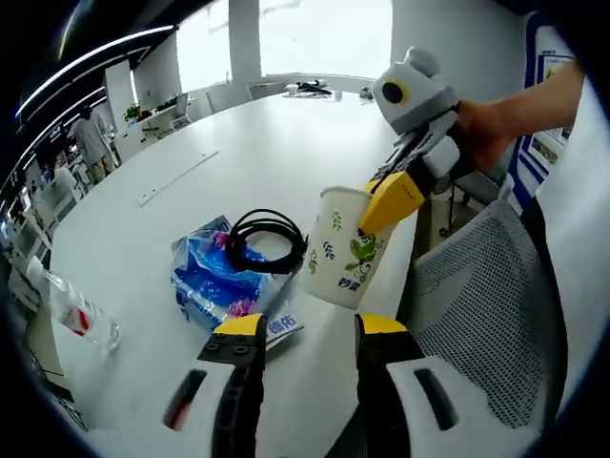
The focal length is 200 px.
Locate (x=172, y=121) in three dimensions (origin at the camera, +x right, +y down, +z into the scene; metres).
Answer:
(-2.112, -1.610, 2.194)

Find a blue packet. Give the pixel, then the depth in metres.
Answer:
[214,281], 0.209 metres

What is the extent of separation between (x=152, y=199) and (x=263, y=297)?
41.5 cm

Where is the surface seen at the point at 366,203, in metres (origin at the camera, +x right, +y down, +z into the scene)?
(0.038, -0.016, 0.132)

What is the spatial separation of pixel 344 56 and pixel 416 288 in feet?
8.47

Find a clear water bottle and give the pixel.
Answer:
(74, 311)

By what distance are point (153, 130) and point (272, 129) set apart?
375.5cm

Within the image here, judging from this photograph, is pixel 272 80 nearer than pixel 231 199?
No

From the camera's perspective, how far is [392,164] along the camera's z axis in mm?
153

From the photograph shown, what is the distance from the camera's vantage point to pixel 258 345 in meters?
0.08

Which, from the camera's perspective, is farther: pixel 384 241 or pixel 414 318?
pixel 414 318

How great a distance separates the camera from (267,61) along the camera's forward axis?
2.06 meters

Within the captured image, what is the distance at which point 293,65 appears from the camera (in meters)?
2.01

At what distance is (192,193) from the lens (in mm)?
389

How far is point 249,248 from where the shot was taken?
0.27m

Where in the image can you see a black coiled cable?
(267,239)

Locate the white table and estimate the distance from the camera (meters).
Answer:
(238,153), 0.522 meters

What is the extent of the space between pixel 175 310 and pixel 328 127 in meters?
0.72

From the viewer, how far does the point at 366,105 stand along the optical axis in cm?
107.1

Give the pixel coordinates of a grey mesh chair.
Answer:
(477, 286)

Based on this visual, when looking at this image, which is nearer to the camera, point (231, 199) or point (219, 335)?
point (219, 335)

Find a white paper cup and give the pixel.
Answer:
[345,250]

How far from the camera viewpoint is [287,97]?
1.25 m
